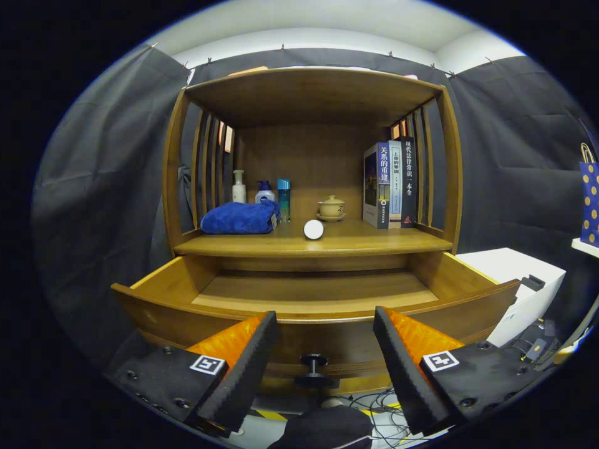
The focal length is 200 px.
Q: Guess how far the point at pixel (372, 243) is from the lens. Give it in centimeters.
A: It's 37.6 centimeters away.
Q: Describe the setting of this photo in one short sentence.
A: A wooden cabinet with a shelf stands in a space hung with dark grey curtains.
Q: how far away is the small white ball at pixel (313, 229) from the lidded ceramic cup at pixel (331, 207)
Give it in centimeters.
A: That's roughly 21.8 centimeters.
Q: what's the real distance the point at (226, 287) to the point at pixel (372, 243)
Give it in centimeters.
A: Somewhere around 35.9 centimeters.
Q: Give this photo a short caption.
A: Gripper facing a wooden cabinet
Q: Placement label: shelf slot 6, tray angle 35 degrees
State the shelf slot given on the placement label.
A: The label gives shelf slot 6.
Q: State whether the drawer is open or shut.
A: Open
